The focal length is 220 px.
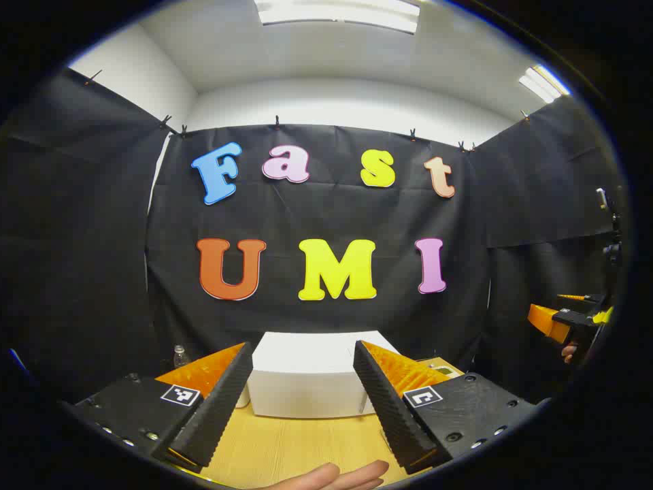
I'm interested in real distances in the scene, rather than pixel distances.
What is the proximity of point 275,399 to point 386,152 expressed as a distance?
48.60 inches

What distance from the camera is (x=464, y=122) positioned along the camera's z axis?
113.3cm

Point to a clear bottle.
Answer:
(179, 355)

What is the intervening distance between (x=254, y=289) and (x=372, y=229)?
0.588m

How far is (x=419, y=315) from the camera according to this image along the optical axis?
2.915ft

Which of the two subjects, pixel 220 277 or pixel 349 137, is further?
pixel 349 137

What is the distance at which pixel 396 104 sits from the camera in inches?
42.61

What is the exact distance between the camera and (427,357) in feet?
2.806

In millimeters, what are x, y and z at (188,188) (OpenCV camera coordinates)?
(-645, -311, 846)

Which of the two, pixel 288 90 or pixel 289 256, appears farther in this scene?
pixel 288 90

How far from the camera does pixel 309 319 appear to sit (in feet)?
2.807

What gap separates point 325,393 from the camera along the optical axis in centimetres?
39.7

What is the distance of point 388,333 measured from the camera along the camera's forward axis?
866mm

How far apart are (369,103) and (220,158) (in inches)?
37.92

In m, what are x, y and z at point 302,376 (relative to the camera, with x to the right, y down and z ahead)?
(-0.047, 0.331, 0.398)

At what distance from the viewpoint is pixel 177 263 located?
769 mm

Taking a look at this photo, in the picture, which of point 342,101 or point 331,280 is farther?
point 342,101

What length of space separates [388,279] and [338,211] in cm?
40.2
